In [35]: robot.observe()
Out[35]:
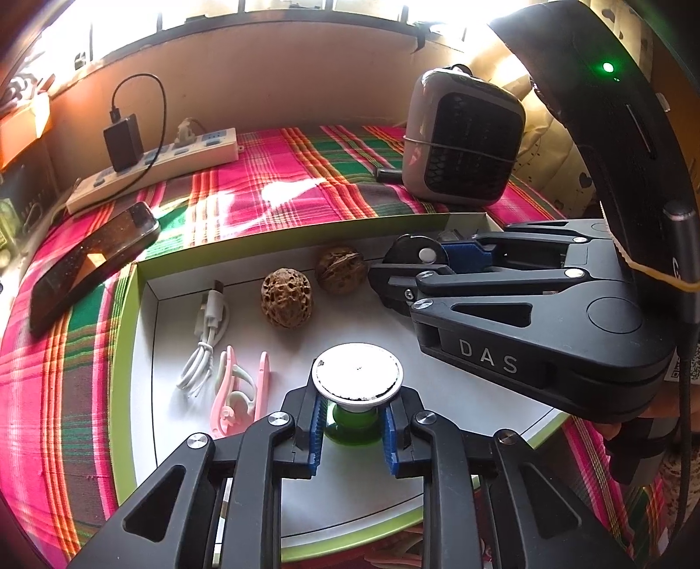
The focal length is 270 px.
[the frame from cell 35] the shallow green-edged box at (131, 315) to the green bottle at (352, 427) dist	0.119 meters.
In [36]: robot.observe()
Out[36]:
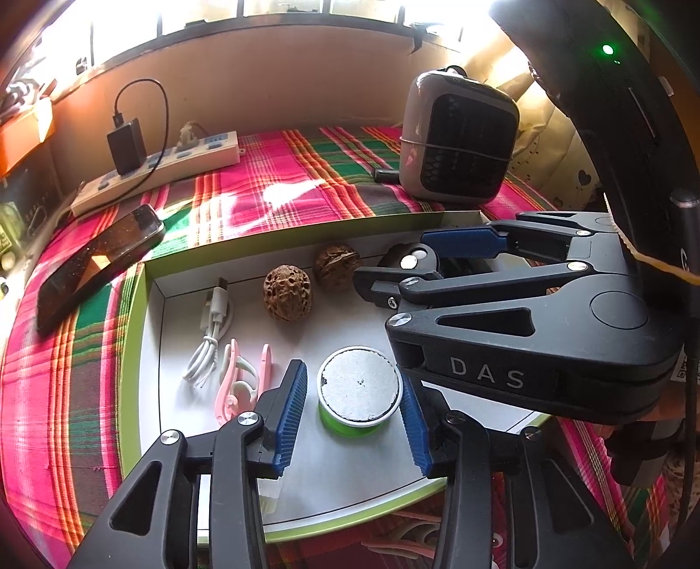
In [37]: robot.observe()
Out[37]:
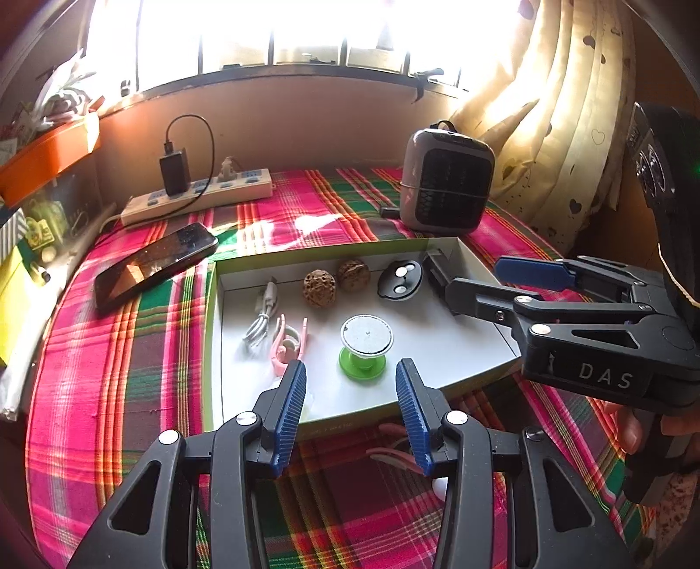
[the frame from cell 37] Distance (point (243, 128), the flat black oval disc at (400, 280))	0.432 meters.
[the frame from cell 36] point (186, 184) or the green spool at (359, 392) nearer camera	The green spool at (359, 392).
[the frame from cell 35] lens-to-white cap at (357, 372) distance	0.097 meters.
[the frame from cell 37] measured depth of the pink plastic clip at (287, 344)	0.180 meters.
